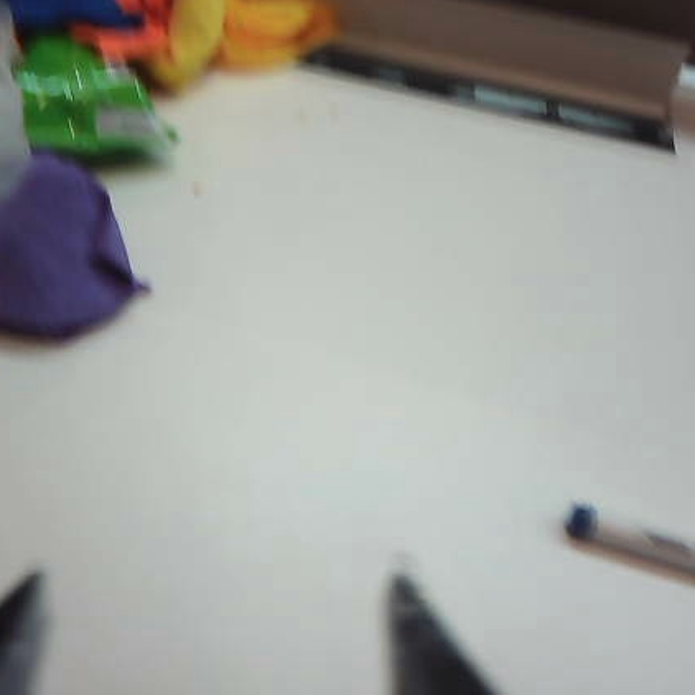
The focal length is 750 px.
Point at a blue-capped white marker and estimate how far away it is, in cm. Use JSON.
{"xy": [587, 526], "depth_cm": 35.8}
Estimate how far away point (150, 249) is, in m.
0.496
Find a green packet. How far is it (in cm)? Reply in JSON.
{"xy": [88, 106], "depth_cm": 52.7}
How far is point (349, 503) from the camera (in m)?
0.370
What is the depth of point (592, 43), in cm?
70.1
